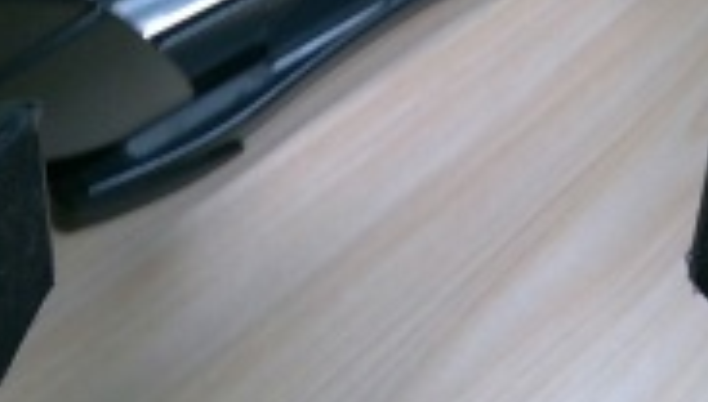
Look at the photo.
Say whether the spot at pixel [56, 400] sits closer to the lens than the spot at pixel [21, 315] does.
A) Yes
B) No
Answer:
B) No
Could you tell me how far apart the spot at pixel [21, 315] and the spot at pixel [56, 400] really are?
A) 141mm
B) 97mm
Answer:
B) 97mm
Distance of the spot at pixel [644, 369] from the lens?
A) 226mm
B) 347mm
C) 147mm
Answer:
A) 226mm
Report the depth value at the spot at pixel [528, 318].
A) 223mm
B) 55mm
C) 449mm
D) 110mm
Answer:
A) 223mm
